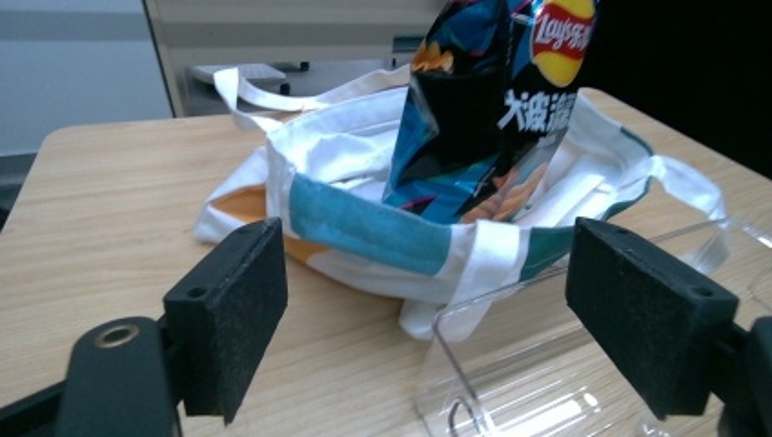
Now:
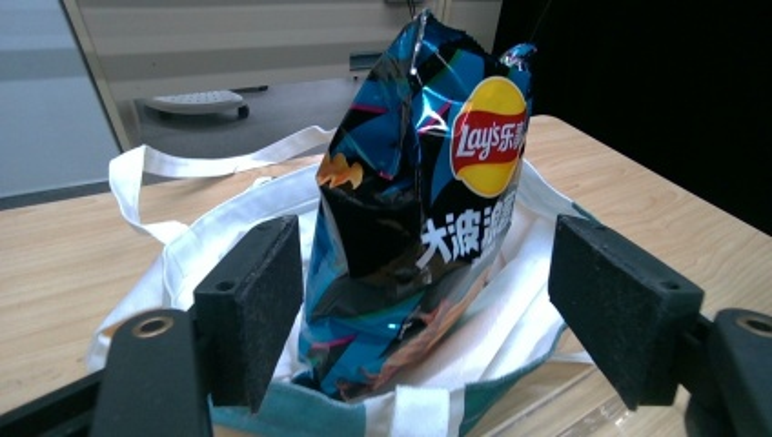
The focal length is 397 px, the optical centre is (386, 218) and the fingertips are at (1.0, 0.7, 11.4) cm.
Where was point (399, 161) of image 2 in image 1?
[491, 37]
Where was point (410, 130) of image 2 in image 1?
[505, 10]
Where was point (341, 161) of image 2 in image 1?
[435, 49]
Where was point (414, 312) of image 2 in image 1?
[489, 172]
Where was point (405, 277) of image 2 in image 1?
[487, 135]
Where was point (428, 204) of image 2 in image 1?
[510, 77]
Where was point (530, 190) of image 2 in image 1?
[580, 122]
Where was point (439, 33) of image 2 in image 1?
out of view
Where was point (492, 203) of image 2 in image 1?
[559, 91]
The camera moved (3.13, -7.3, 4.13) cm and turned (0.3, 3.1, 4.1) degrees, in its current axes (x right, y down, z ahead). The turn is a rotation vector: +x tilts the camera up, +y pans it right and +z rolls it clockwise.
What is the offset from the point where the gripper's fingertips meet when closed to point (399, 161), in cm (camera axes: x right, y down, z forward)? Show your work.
Same point in image 1: (491, 37)
Lens distortion: small
With the camera's turn undone = (491, 37) rotated by (-0.3, -3.1, -4.1) degrees = (455, 35)
Shift in y = 35 − 161 = -126 px
Pixels from centre = 35 − 218 = -183 px
Depth = (focal length × move down − pixels from centre × move ahead) / shift = (397 × (-7.3) − (-183) × 4.13) / (-126) = (-2898.1 − (-755.79)) / (-126) = -2142.31 / (-126) = 17.0 cm
Right of the camera = (x − centre x) × depth / focal length = (399 − 386) × 17.0 / 397 = 0.6 cm
Down from the camera = (y − centre y) × depth / focal length = (161 − 218) × 17.0 / 397 = -2.4 cm
Offset = (right, down, depth) − fingertips = (0.6, -2.4, 17.0) − (1.0, 0.7, 11.4) = (-0.4, -3.1, 5.6) cm
Would the fingertips close on that exact spot? no
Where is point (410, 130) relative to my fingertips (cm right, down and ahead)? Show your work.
Same point in image 1: (505, 10)
Lens distortion: small
With the camera's turn undone = (505, 10) rotated by (-0.3, -3.1, -4.1) degrees = (467, 8)
Shift in y = 8 − 130 = -122 px
Pixels from centre = 8 − 218 = -210 px
Depth = (focal length × move down − pixels from centre × move ahead) / shift = (397 × (-7.3) − (-210) × 4.13) / (-122) = (-2898.1 − (-867.3)) / (-122) = -2030.8 / (-122) = 16.6 cm
Right of the camera = (x − centre x) × depth / focal length = (410 − 386) × 16.6 / 397 = 1.0 cm
Down from the camera = (y − centre y) × depth / focal length = (130 − 218) × 16.6 / 397 = -3.7 cm
Offset = (right, down, depth) − fingertips = (1.0, -3.7, 16.6) − (1.0, 0.7, 11.4) = (0.0, -4.4, 5.2) cm
Would the fingertips close on that exact spot? no
